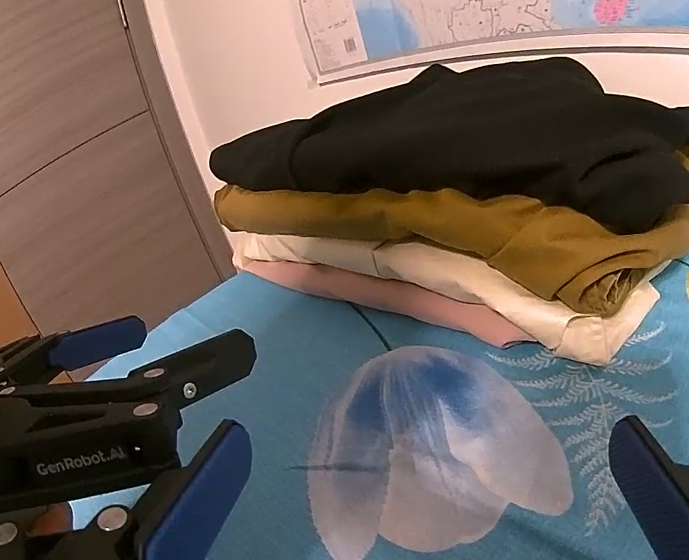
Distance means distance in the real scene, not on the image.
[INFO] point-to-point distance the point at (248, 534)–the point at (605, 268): 0.22 m
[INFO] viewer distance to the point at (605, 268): 0.18 m
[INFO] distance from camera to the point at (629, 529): 0.13 m
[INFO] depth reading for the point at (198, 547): 0.08 m
